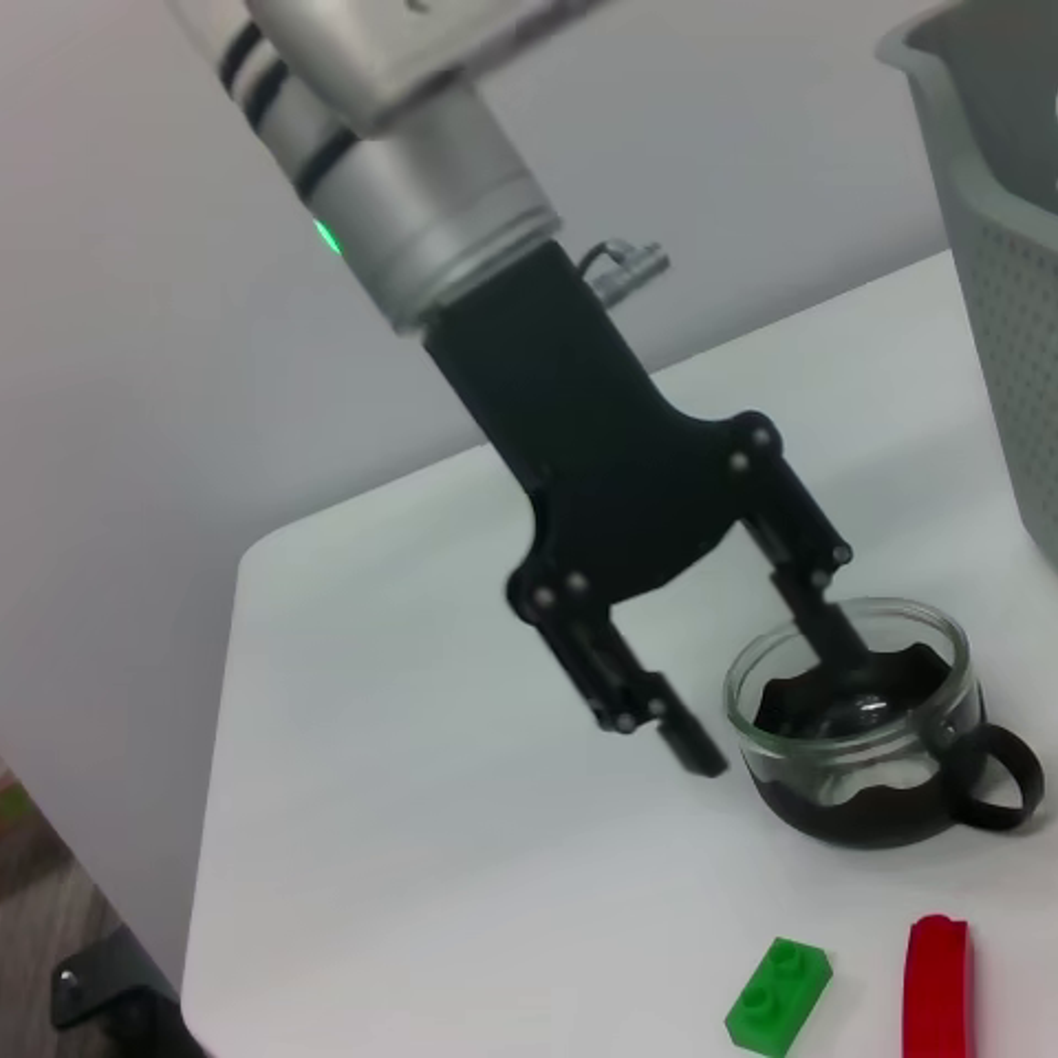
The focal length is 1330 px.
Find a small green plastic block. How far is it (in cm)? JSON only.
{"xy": [787, 981], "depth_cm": 36.5}
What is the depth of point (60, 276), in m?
0.74
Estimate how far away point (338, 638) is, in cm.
65.8
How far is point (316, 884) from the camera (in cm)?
49.6
